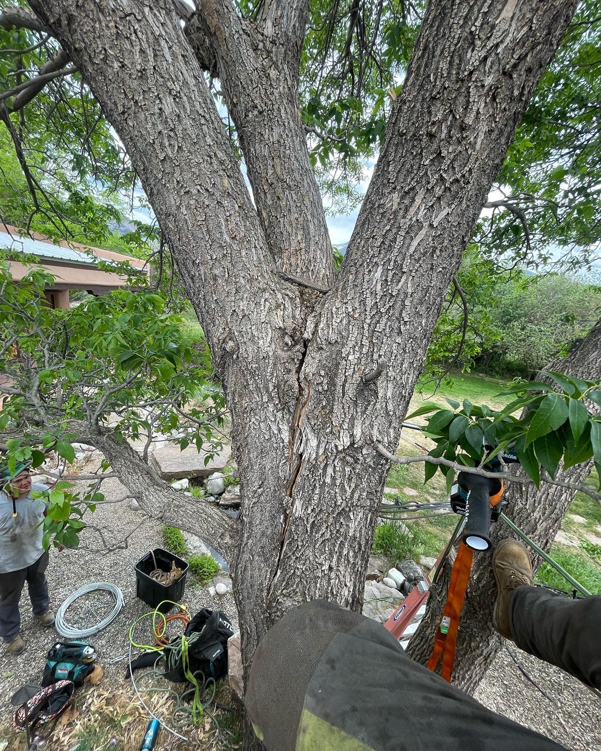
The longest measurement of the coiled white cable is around 0.4 m.
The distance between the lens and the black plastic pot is 2.2 m.
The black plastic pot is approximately 0.4 m in width.
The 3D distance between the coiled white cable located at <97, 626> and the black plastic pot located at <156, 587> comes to 0.4 m.
